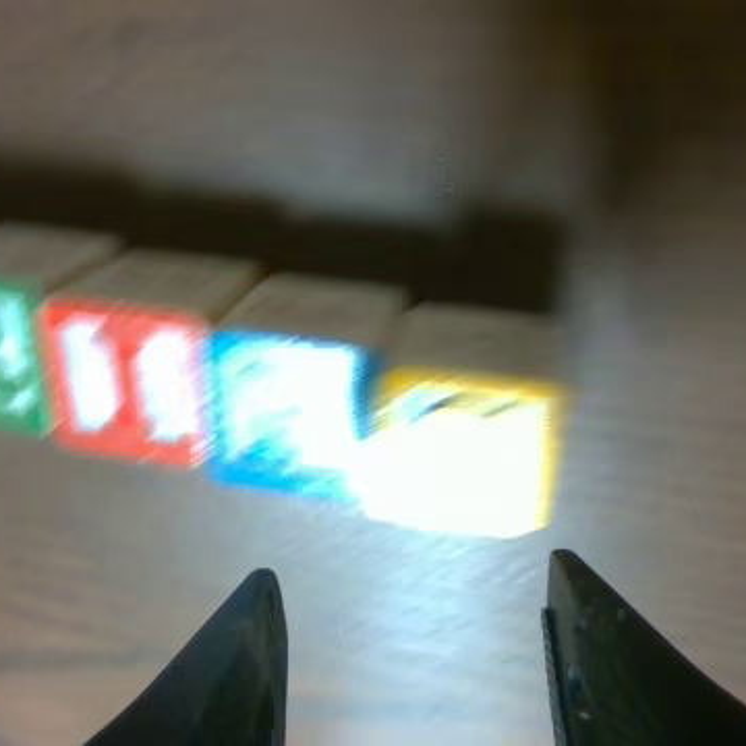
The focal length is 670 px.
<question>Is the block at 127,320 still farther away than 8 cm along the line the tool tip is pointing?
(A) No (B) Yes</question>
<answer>(A)</answer>
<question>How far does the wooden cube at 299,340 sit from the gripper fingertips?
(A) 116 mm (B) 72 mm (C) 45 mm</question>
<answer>(C)</answer>
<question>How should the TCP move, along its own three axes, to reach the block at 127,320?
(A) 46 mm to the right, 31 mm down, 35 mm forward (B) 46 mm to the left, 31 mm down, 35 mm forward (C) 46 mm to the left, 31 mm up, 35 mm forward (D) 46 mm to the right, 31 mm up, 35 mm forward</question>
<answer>(C)</answer>
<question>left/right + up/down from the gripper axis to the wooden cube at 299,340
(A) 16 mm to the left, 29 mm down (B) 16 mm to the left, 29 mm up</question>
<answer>(B)</answer>
